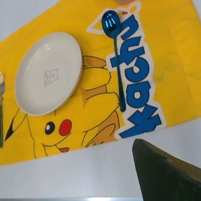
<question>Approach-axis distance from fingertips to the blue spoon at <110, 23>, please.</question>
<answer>Approx. 330 mm</answer>
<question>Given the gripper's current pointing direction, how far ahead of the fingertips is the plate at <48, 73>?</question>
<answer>Approx. 323 mm</answer>
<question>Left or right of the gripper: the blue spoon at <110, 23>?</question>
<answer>Right</answer>
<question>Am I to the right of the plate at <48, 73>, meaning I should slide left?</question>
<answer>Yes</answer>
